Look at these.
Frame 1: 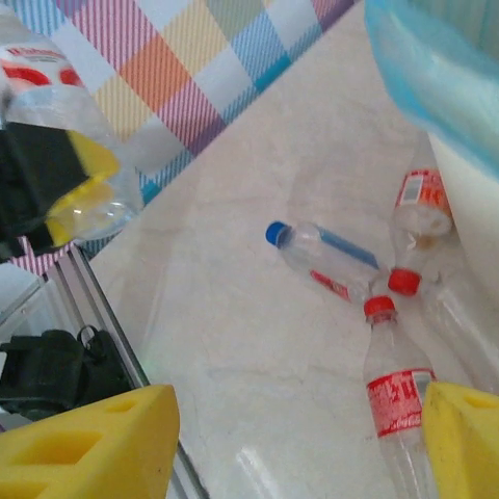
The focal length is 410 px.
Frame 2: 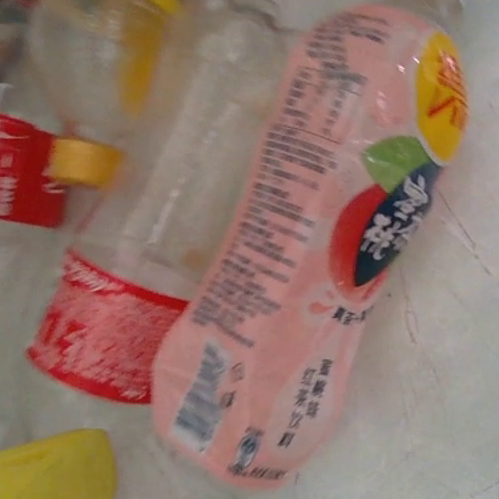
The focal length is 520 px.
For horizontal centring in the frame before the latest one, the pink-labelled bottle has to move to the left.
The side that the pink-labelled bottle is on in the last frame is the right.
